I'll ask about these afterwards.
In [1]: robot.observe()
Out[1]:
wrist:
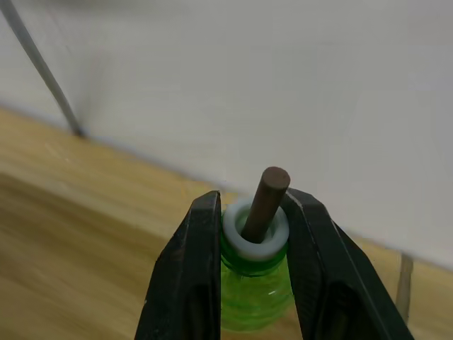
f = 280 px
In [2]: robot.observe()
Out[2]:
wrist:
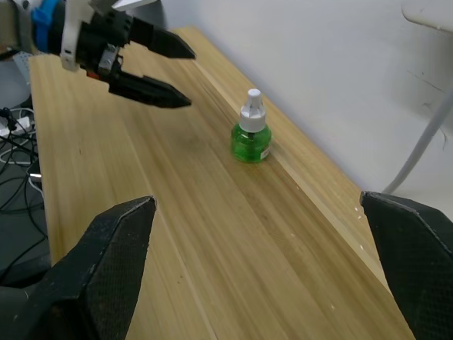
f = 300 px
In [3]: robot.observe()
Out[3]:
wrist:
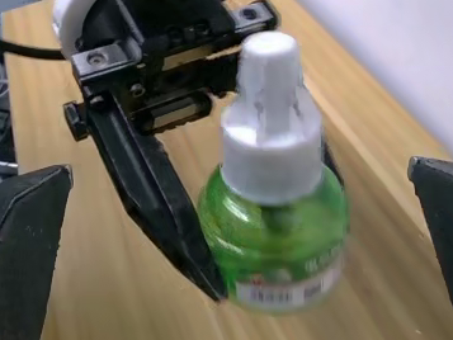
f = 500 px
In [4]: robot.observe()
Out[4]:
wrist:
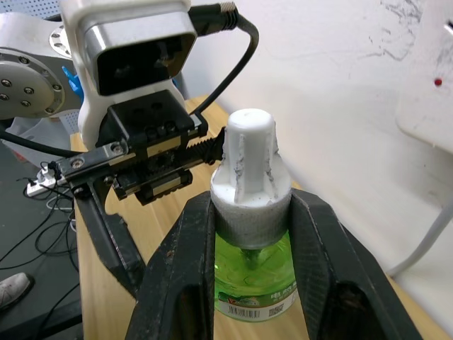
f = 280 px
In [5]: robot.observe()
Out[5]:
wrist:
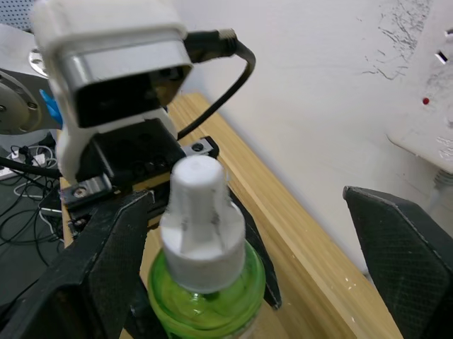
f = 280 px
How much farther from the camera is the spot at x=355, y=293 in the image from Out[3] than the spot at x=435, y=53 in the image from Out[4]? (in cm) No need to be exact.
18 centimeters
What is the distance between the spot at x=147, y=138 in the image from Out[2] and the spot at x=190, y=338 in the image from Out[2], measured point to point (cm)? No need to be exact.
About 25 centimeters
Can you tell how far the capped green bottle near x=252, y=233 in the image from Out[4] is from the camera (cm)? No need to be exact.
About 8 centimeters
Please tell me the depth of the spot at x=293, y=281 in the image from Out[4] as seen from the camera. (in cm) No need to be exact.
About 10 centimeters
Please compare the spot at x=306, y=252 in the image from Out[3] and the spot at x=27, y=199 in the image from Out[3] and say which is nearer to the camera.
The spot at x=27, y=199 in the image from Out[3]
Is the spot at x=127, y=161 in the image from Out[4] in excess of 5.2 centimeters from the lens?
Yes
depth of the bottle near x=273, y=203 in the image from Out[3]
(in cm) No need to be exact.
About 14 centimeters
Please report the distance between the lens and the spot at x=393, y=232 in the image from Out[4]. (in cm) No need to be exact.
About 29 centimeters
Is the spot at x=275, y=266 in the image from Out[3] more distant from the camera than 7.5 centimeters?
Yes
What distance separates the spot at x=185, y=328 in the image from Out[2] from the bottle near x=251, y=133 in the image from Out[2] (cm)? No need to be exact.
About 20 centimeters
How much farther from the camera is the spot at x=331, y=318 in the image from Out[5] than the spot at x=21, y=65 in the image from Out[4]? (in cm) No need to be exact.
12 centimeters
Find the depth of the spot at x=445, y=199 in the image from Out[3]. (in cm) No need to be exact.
About 10 centimeters
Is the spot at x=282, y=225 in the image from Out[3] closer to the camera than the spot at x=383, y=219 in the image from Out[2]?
No
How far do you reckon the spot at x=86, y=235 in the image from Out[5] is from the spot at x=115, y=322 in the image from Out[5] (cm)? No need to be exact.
About 2 centimeters
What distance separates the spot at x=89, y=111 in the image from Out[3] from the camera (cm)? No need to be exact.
About 17 centimeters
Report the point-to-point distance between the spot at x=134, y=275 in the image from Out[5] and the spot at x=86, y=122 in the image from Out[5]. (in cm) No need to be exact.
About 6 centimeters
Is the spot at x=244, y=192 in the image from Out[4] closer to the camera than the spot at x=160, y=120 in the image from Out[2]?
Yes
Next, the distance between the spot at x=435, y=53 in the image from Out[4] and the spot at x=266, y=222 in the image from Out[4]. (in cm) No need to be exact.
About 14 centimeters
